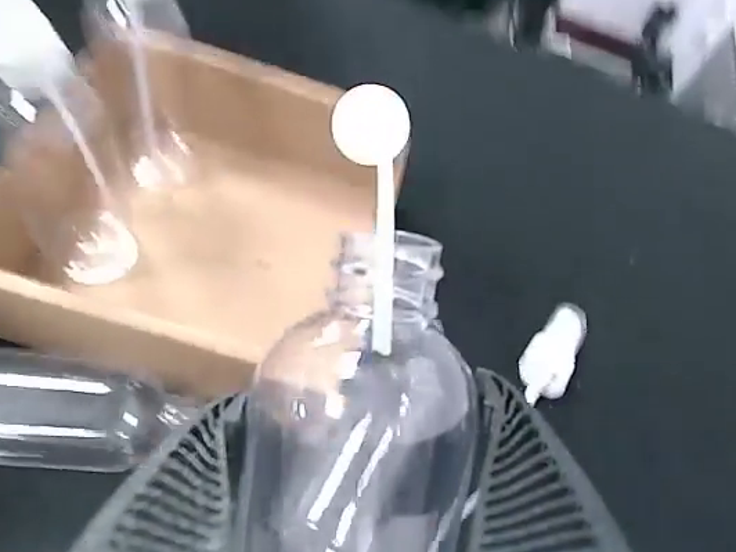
(1) I'd like to know which is nearer the camera: the point at x=86, y=26 or the point at x=0, y=429.
a) the point at x=0, y=429
b) the point at x=86, y=26
Solution: a) the point at x=0, y=429
(2) Can you tell me which is farther away, the point at x=576, y=209 or the point at x=163, y=519?
a) the point at x=163, y=519
b) the point at x=576, y=209
Solution: b) the point at x=576, y=209
(3) In the actual world, the point at x=595, y=204 is how far from the point at x=86, y=26?
a) 12 in
b) 22 in
Solution: a) 12 in
(4) How much distance separates the camera from the point at x=595, y=204?
a) 7 in
b) 14 in
Solution: b) 14 in
(5) Range to the point at x=641, y=282?
a) 13 in
b) 6 in
Solution: a) 13 in
